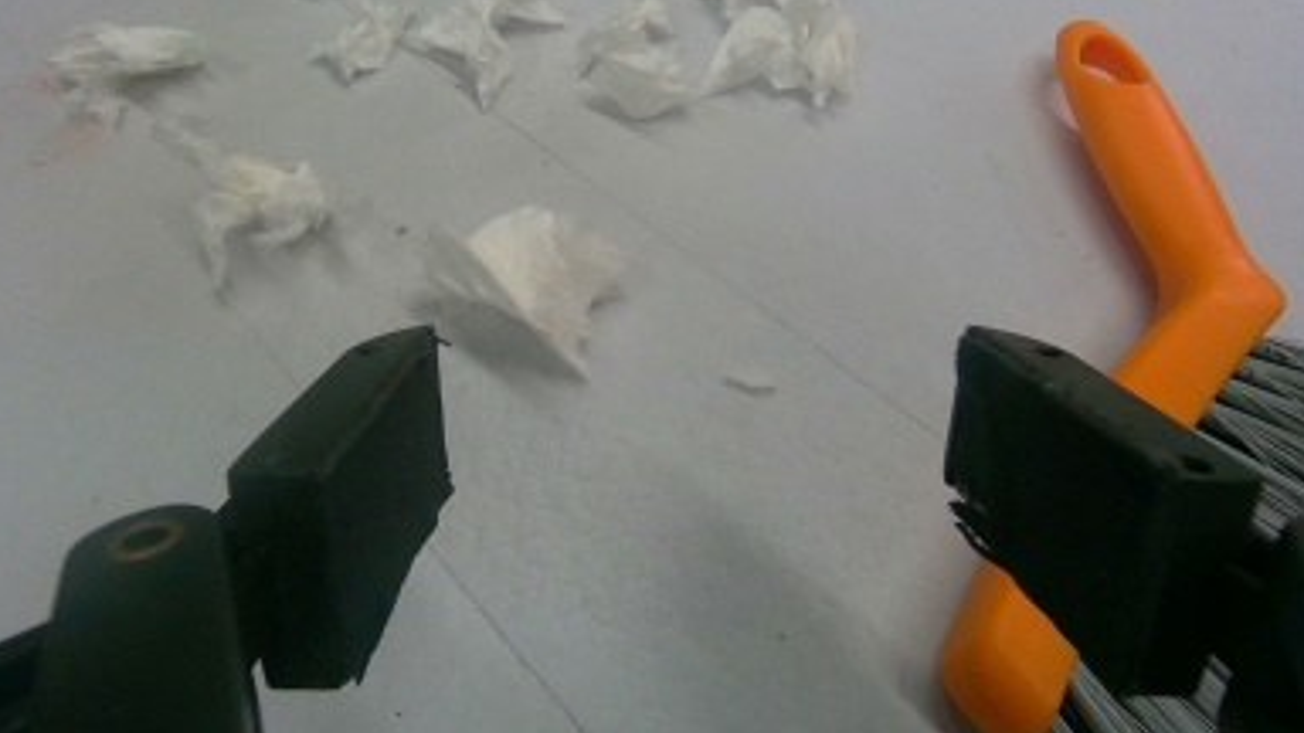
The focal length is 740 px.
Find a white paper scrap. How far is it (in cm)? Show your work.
Location: (110, 52)
Endpoints: (66, 97), (163, 27)
Apparent size = √((163 - 66)² + (97 - 27)²) = 120 px
Physical size ≈ 3.7 cm
Distance from the camera = focal length × physical size / apparent size = 740 × 3.7 / 120 = 22.8 cm
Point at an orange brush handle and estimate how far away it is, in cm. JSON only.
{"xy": [1010, 660], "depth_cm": 12.2}
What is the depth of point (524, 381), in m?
0.167
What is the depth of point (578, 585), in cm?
14.1
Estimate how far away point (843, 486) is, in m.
0.152
